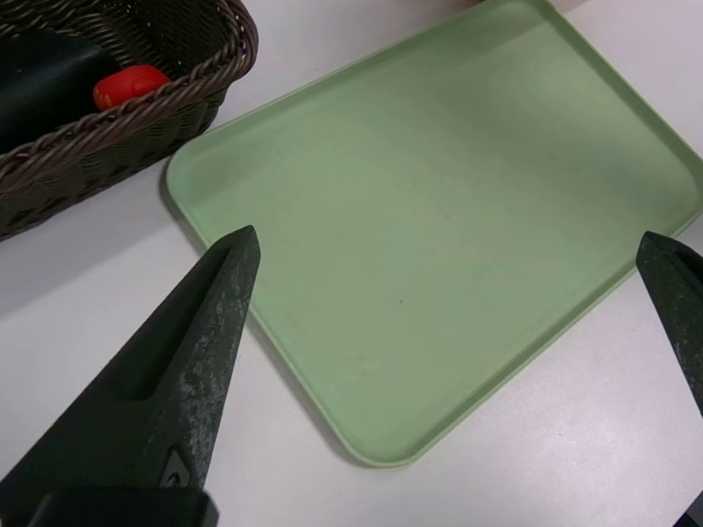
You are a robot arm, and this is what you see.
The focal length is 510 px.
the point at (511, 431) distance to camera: 33.0cm
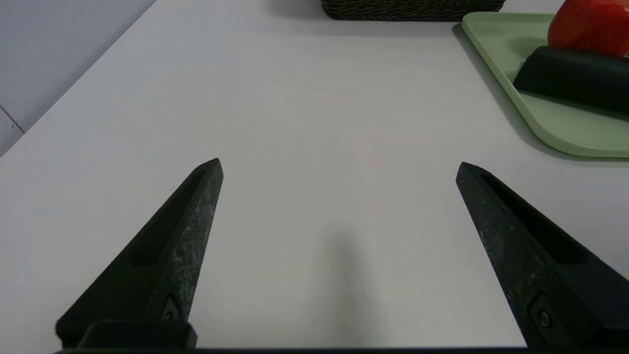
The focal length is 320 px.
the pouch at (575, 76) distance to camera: 27.1cm
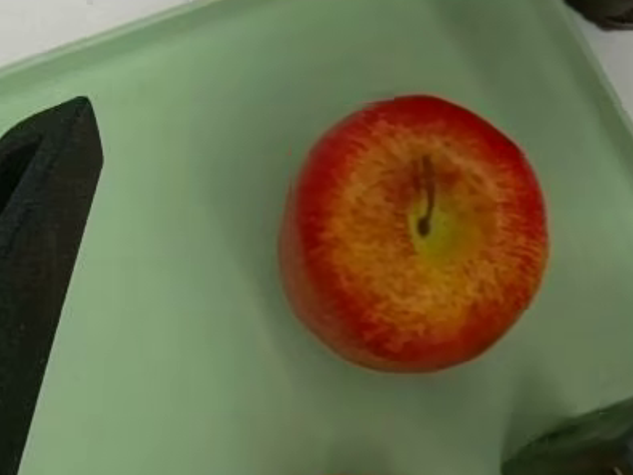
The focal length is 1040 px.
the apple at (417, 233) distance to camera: 28.5cm
